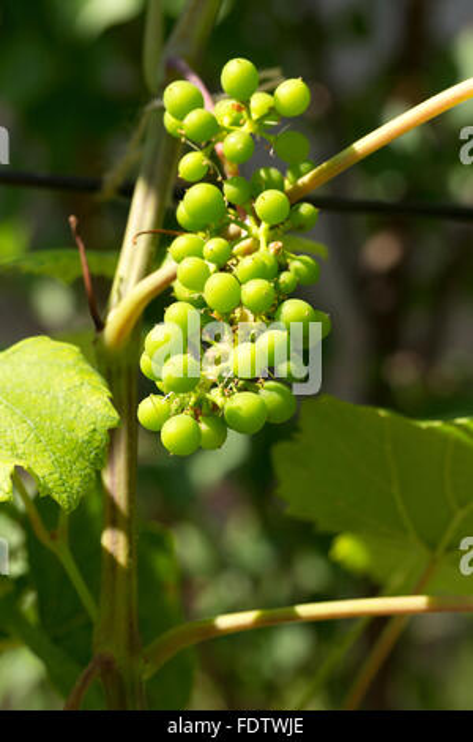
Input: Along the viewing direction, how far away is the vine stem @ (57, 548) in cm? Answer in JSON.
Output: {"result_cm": 42.6}
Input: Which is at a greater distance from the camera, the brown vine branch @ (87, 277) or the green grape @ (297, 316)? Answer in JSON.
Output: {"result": "brown vine branch"}
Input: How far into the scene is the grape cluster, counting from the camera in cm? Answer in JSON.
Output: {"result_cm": 35.3}
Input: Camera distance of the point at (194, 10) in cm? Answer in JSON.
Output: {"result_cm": 44.8}
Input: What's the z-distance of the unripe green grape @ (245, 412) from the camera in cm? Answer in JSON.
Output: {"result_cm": 33.7}
